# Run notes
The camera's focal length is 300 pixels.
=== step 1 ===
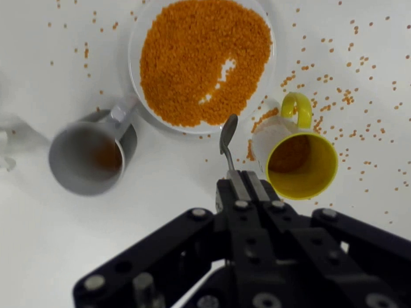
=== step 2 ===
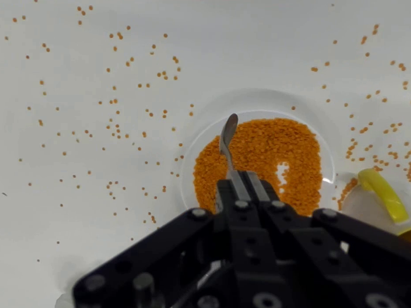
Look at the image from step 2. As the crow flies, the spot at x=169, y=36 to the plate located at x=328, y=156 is 23.0 cm.
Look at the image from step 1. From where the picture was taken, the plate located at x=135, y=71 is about 38.4 cm away.
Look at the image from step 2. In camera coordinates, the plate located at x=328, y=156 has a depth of 36.5 cm.
